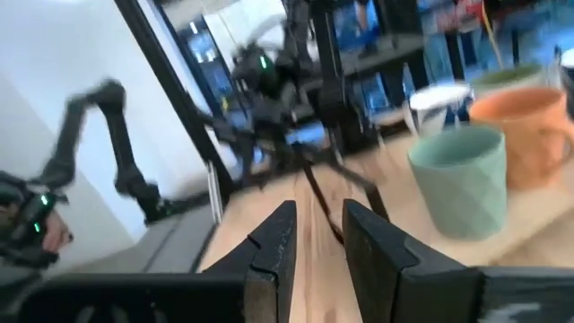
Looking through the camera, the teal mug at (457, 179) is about 0.27 m away.
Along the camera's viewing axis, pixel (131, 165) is 0.79 m out.
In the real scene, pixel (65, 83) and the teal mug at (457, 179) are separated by 3.33 m, point to point.
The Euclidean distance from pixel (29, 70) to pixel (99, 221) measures 1.49 m.
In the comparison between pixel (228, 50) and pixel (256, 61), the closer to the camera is pixel (256, 61).
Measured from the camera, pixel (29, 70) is 2.44 m away.
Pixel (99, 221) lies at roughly 2.94 m from the camera.
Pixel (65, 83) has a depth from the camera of 2.63 m.
